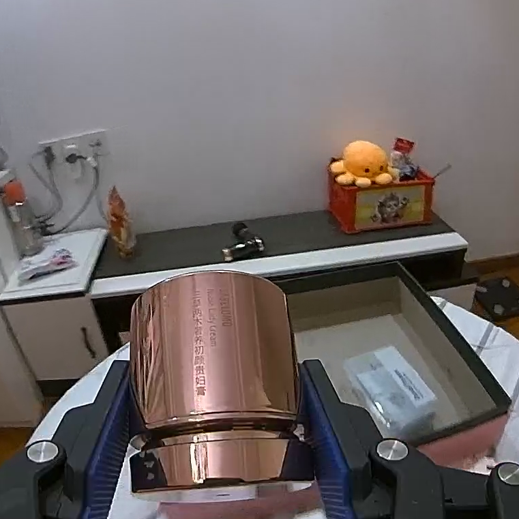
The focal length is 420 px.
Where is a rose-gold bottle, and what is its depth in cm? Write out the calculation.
Pixel: (213, 341)
Opposite edges: (132, 386), (297, 384)
Apparent span = √((297 - 132)² + (386 - 384)²) = 165 px
Actual span ≈ 4.0 cm
Depth = focal length · actual span / apparent span = 420 · 4.0 / 165 = 10.2 cm
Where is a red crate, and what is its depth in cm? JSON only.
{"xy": [394, 205], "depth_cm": 126.7}
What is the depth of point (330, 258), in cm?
119.7
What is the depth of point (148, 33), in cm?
117.9
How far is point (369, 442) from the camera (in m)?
0.08
